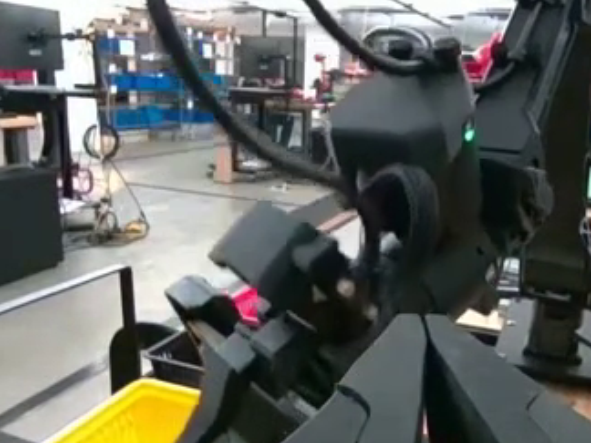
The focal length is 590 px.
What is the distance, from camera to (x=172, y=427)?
406 millimetres

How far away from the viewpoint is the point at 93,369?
2.243m

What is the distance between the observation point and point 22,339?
2486 mm

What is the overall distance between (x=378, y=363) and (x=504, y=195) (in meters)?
0.241

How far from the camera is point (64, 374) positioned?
220.5 cm

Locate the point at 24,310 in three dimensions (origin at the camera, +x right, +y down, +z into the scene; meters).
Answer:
(-1.174, 0.395, 2.757)

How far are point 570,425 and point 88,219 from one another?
13.325 ft

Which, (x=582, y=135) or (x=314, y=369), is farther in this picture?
(x=582, y=135)

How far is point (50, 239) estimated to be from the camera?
323.4 cm

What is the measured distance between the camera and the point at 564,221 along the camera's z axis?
55.0 cm

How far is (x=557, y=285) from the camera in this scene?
0.596m

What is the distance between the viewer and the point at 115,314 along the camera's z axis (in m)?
2.715

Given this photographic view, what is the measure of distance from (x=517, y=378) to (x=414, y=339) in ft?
0.062

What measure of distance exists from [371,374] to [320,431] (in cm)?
1.6

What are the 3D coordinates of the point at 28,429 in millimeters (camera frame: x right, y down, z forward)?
(-800, 631, 1885)

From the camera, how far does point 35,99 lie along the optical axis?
362.9 cm

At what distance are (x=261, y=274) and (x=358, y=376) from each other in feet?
0.551

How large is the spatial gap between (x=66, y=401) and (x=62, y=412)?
6.4 cm

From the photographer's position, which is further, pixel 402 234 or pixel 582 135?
pixel 582 135

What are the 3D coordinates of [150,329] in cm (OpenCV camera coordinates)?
(-14.6, 11.1, 62.8)
